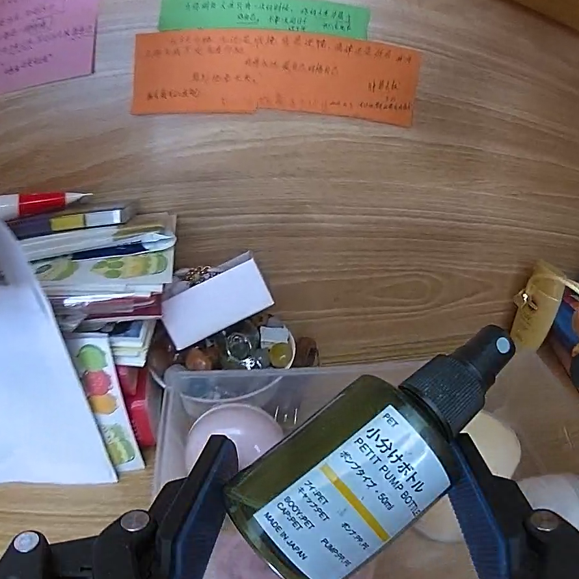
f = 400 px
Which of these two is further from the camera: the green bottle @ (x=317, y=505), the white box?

The white box.

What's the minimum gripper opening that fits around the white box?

Approximately 3.2 centimetres.

